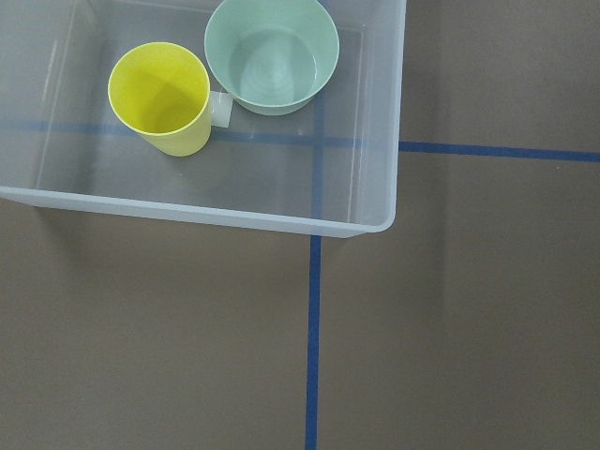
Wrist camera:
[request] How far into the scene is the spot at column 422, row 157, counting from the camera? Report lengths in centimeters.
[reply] 42.3 cm.
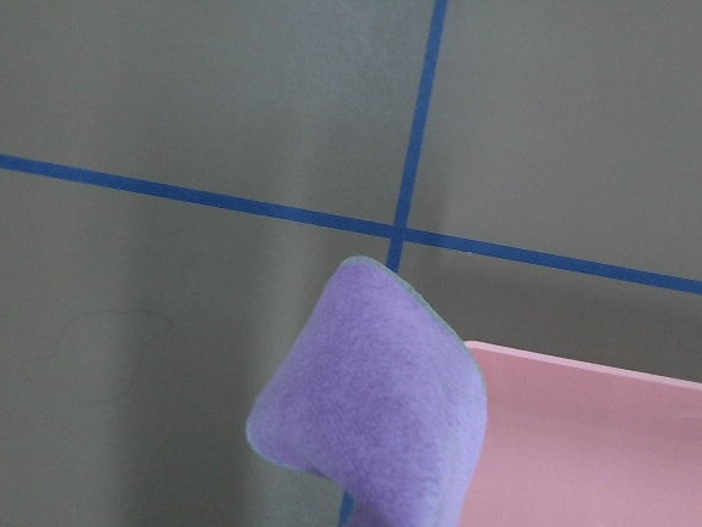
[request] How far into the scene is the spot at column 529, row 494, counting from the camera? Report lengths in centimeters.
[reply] 42.3 cm.
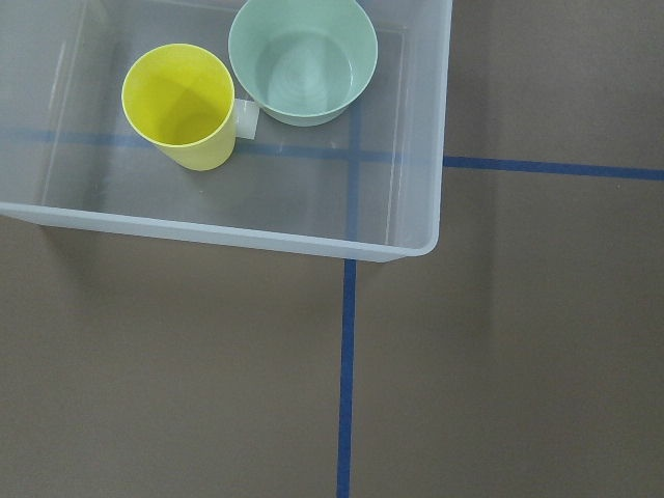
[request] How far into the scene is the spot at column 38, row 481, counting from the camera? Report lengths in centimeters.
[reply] 36.2 cm.
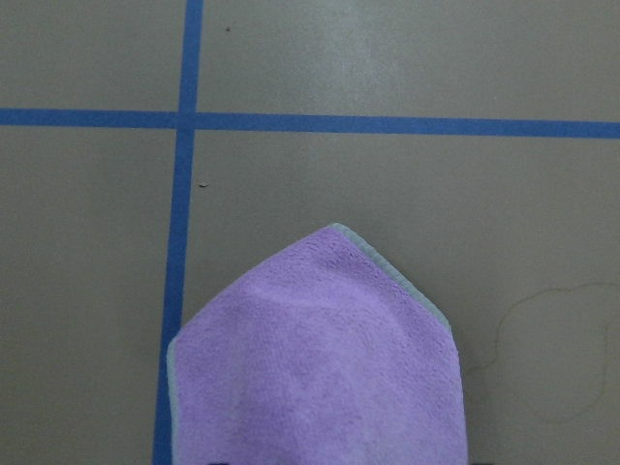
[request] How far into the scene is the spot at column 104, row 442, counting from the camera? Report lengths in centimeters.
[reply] 22.8 cm.
